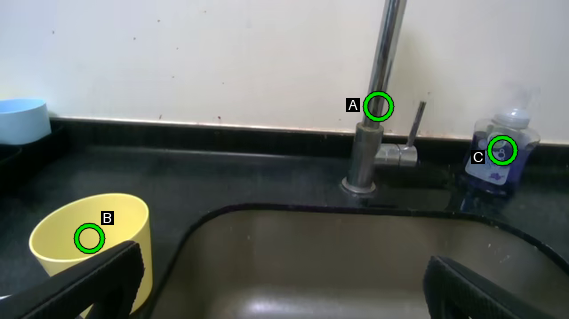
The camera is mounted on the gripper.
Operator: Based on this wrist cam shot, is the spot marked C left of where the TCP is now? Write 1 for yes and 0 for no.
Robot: 0
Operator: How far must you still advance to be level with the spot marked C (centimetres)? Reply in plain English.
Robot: Projected onto the approach axis, the distance from the fingertips to the spot marked C comes to 27.9 centimeters.
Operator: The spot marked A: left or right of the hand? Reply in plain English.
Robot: In this image, the spot marked A sits on the gripper's right.
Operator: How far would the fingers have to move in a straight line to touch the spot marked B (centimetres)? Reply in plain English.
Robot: The distance from the fingertips to the spot marked B is 21.6 centimeters.
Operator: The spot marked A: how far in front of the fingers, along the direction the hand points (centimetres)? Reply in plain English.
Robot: Ignoring sideways offset, the spot marked A is ahead of the fingertips along the approach axis by 26.3 centimeters.
